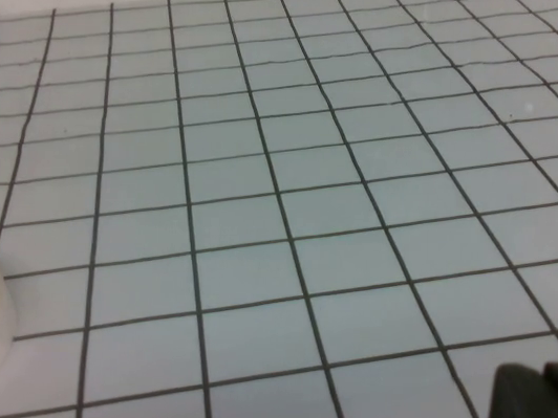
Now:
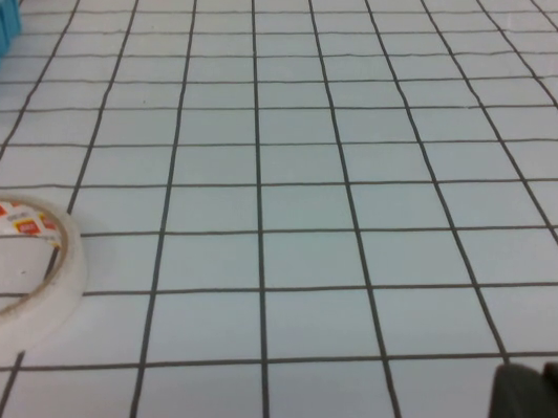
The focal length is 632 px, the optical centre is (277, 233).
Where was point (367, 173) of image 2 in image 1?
[296, 180]
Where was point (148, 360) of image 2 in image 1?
[86, 400]
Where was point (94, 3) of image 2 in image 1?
[8, 34]
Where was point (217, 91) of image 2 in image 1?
[140, 112]
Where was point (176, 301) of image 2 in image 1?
[111, 334]
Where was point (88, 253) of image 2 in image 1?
[15, 295]
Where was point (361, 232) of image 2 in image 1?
[295, 241]
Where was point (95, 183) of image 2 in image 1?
[19, 221]
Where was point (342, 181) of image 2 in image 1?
[272, 191]
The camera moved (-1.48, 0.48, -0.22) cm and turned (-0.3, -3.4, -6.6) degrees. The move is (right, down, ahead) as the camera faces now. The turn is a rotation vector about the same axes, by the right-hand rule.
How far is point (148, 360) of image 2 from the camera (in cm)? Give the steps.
In image 1: (86, 400)
Lens distortion: small
Without the rotation = (86, 400) rotated by (0.3, 3.4, 6.6) degrees = (109, 373)
Parallax in x = 109 - 148 = -39 px
Pixels from centre = 109 - 277 = -168 px
Depth = (focal length × move right - pixels from centre × move ahead) / parallax = (632 × (-1.48) - (-168) × (-0.22)) / (-39) = (-935.36 - 36.96) / (-39) = -972.32 / (-39) = 24.9 cm
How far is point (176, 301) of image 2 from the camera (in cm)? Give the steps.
In image 1: (111, 334)
Lens distortion: small
Without the rotation = (111, 334) rotated by (0.3, 3.4, 6.6) degrees = (140, 312)
Parallax in x = 140 - 176 = -36 px
Pixels from centre = 140 - 277 = -137 px
Depth = (focal length × move right - pixels from centre × move ahead) / parallax = (632 × (-1.48) - (-137) × (-0.22)) / (-36) = (-935.36 - 30.14) / (-36) = -965.5 / (-36) = 26.8 cm
